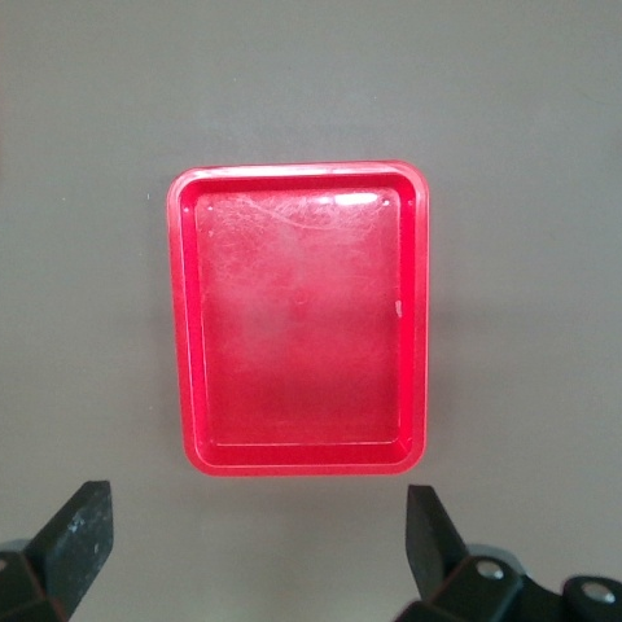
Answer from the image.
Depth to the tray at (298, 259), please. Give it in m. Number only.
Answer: 0.545
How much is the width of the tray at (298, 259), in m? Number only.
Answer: 0.265
